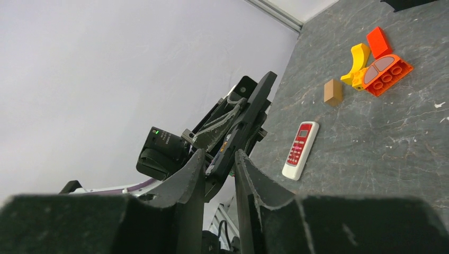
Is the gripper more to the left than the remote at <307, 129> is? yes
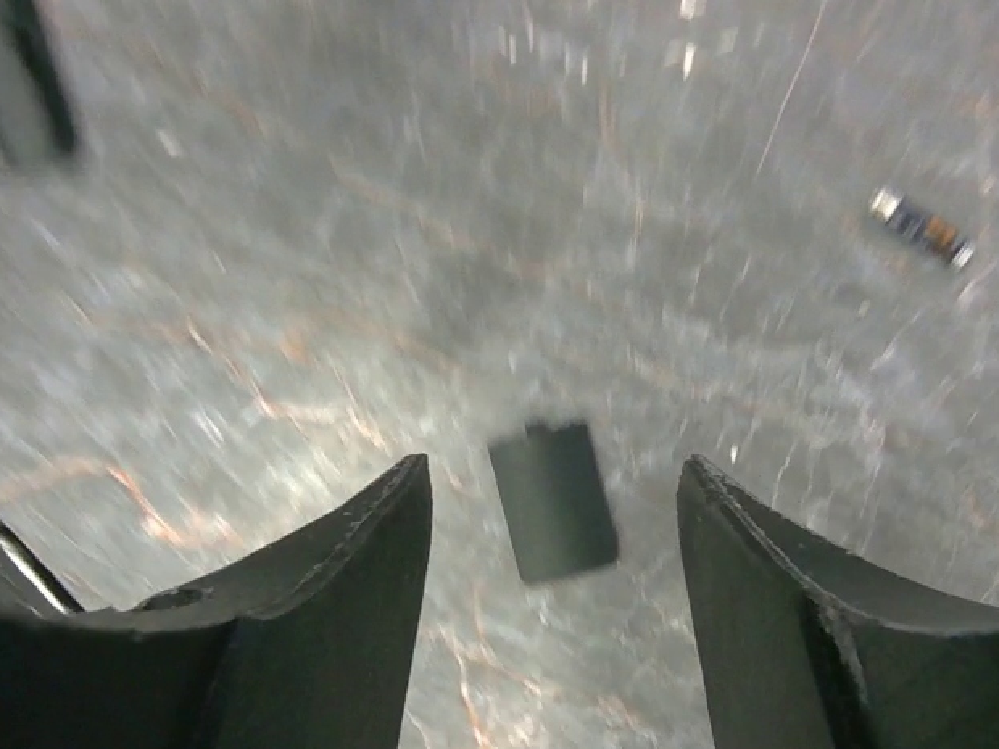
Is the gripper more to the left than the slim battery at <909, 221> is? yes
